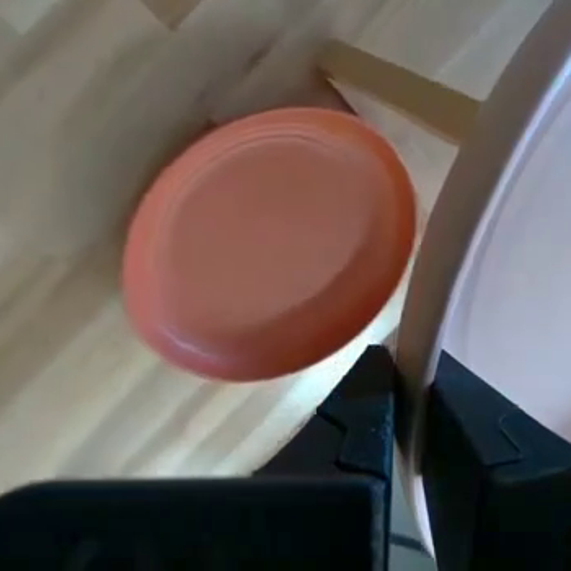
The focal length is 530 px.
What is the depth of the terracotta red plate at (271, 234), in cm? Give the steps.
Actual span ≈ 19.2 cm
Edges: (161, 352), (377, 135)
Apparent span = √((377 − 161)² + (352 − 135)²) = 306 px
Distance from the camera = focal length × actual span ÷ apparent span = 530 × 19.2 ÷ 306 = 33.3 cm
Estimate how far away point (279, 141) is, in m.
0.310
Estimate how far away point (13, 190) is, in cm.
27.0
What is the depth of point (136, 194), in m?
0.303
